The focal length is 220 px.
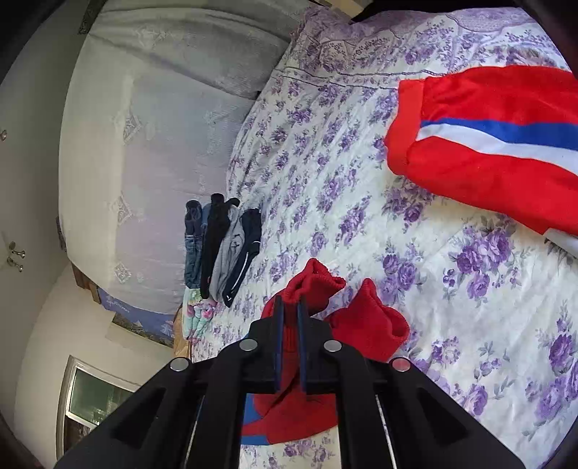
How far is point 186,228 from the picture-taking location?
54.5 centimetres

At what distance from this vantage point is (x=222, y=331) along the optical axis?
62.6cm

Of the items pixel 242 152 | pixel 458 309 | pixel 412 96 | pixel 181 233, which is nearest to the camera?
pixel 458 309

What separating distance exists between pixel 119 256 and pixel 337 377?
1422 mm

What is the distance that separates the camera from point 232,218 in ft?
1.97

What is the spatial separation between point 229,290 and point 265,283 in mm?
249

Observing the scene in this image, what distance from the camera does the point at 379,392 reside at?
2.56 inches

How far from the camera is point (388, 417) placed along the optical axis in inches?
2.11

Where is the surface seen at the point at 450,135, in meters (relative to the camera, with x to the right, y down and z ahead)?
(0.119, -0.082, 0.119)

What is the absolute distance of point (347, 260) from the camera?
0.772 ft

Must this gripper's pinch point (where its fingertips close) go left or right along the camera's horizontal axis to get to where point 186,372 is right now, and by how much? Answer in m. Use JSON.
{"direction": "left", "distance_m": 0.037}

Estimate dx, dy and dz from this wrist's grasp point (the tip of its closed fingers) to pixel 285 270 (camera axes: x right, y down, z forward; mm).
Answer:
(-10, 5, 250)

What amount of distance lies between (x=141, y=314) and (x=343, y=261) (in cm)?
193.6

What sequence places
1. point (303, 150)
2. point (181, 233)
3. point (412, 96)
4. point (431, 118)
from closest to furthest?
point (431, 118), point (412, 96), point (303, 150), point (181, 233)

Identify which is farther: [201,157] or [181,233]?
[181,233]

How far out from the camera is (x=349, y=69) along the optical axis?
0.40 metres

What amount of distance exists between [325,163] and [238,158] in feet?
1.58

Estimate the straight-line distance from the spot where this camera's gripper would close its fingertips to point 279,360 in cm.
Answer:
5.2

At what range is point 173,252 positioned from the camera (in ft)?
3.58

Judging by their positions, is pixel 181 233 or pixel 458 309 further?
pixel 181 233

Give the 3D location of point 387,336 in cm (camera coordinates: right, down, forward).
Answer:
(6.3, 5.8, 12.6)

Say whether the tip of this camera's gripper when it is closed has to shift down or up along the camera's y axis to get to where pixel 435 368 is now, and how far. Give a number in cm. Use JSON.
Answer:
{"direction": "down", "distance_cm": 4.2}

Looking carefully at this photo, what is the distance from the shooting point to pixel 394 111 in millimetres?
230

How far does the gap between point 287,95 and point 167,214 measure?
0.77 meters

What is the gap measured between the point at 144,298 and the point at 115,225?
0.58m

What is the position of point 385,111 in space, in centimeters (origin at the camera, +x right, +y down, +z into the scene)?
(13.2, -18.8, 24.8)
